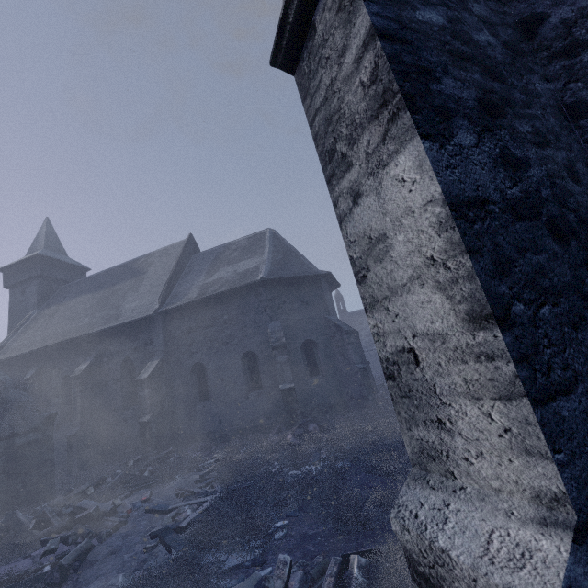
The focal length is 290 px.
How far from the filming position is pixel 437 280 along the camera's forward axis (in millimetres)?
1061

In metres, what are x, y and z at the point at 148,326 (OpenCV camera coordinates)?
(-7.84, 1.76, 15.83)

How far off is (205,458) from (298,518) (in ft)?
22.7

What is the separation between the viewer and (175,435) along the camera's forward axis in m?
14.4

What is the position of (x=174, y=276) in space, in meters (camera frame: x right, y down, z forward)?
(-7.30, -1.09, 17.91)

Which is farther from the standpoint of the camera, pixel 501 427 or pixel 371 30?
pixel 371 30

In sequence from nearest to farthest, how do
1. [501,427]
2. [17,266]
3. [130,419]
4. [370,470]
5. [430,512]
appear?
1. [501,427]
2. [430,512]
3. [370,470]
4. [130,419]
5. [17,266]

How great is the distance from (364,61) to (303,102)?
0.63 metres

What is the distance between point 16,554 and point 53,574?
7.14 ft

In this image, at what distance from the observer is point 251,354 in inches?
570

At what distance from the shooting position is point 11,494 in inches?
389

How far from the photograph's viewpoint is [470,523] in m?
0.94

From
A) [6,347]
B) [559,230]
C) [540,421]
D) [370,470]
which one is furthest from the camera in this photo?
[6,347]

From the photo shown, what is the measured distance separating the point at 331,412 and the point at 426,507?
13.8 m

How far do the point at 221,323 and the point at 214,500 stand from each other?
8.81 metres

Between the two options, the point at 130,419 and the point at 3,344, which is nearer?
the point at 130,419

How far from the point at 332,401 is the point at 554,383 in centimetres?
1419

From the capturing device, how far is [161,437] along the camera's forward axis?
13.6 m

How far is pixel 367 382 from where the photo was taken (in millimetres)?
14008

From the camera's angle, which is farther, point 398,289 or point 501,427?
point 398,289

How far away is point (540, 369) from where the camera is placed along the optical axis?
89 cm

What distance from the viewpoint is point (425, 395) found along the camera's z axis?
3.84 ft

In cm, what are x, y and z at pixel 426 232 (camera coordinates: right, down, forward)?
(49, -22, 108)
